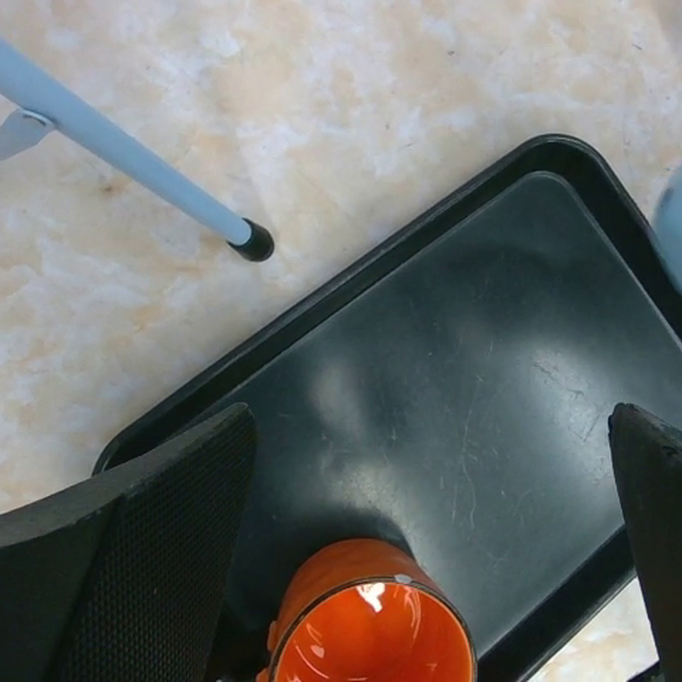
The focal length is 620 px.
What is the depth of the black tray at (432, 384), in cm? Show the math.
Actual size ≈ 23.8 cm
Edges: (328, 284), (576, 629)
Size in the image = √((576 - 328)² + (629 - 284)²) = 425 px
Depth = focal length · actual size / size in the image = 620 · 23.8 / 425 = 34.7 cm
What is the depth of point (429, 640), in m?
0.319
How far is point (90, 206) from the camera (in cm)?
32.7
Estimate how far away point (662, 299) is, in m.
0.390
